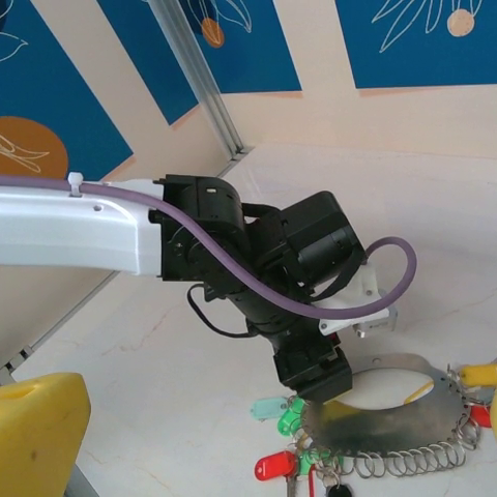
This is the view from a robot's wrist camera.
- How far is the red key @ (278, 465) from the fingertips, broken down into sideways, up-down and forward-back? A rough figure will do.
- 9 millimeters left, then 312 millimeters down, then 201 millimeters forward
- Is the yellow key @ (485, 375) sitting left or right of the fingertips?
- Right
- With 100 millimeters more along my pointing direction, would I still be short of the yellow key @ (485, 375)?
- Yes
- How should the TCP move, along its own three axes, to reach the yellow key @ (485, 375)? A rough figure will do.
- 201 millimeters right, then 228 millimeters down, then 242 millimeters forward
